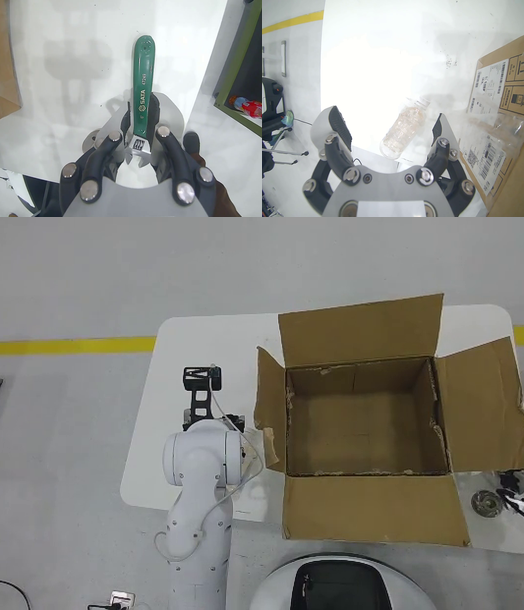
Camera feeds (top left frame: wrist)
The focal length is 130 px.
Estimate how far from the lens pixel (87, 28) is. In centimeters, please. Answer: About 12.8 centimeters from the camera.
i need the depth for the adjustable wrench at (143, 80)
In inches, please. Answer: The camera is 5.0 inches from the adjustable wrench at (143, 80).
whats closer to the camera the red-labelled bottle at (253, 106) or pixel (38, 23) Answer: Looks like pixel (38, 23).
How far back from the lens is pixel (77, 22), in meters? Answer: 0.127 meters.
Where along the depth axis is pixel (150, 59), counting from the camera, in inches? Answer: 4.7 inches from the camera.
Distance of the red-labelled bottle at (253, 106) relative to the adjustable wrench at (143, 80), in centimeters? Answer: I'd say 63.2 centimeters.
